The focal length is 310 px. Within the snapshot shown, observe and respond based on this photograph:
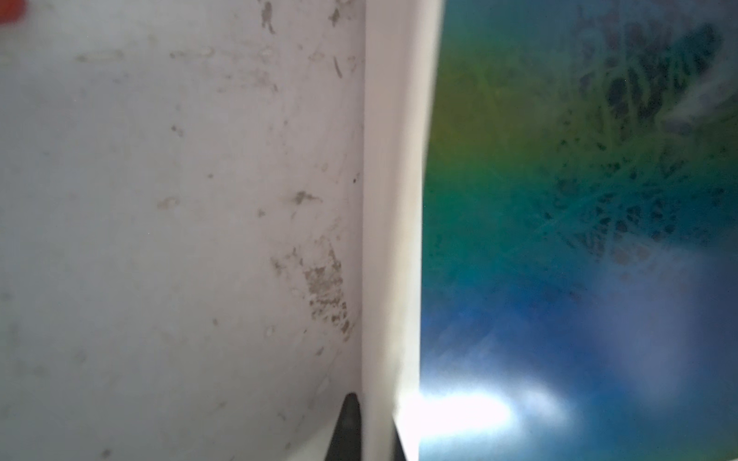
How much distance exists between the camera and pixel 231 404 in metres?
0.08

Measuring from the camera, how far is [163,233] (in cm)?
6.8

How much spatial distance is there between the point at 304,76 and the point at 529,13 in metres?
0.07

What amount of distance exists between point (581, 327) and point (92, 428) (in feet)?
0.47

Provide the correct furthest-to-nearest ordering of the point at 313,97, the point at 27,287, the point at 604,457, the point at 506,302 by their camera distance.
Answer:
the point at 604,457 → the point at 506,302 → the point at 313,97 → the point at 27,287

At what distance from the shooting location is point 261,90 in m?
0.08

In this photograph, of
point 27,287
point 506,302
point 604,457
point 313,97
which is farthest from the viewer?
point 604,457

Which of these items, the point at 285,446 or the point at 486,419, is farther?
the point at 486,419

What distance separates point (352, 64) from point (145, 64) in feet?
0.16

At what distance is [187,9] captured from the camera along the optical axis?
6.7 cm

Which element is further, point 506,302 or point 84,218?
point 506,302

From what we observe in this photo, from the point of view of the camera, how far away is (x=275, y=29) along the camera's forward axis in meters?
0.08

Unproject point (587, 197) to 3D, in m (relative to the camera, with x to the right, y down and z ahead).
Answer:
(0.073, -0.010, 0.103)

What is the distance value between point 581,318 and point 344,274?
8.7cm

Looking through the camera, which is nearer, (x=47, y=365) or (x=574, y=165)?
(x=47, y=365)

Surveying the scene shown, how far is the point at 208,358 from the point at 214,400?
1.0cm

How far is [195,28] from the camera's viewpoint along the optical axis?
0.222 feet

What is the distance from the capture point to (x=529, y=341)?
11.0cm

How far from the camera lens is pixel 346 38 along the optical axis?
0.09 m

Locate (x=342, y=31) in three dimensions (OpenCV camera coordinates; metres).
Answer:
(-0.007, -0.051, 0.087)

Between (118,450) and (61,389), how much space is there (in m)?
0.02

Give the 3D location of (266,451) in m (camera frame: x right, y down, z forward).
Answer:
(-0.029, 0.058, 0.087)

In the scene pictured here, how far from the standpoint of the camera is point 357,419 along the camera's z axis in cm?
8.1
